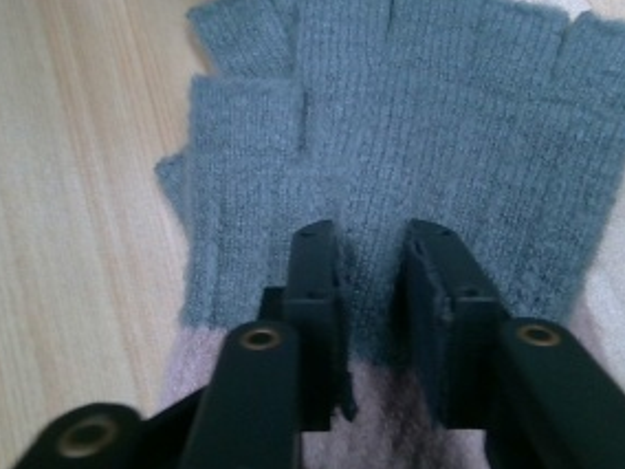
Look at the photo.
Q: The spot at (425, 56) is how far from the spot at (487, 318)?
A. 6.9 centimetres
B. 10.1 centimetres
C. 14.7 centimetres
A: A
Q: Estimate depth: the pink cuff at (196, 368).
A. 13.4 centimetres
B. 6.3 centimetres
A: A
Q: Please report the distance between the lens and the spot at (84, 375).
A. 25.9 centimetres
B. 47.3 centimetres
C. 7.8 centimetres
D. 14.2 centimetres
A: D
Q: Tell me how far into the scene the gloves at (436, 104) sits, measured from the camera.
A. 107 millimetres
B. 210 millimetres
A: A
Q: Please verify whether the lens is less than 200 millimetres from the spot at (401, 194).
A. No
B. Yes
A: B
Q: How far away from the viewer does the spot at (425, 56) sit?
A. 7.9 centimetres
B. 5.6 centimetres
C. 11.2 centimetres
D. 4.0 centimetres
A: C
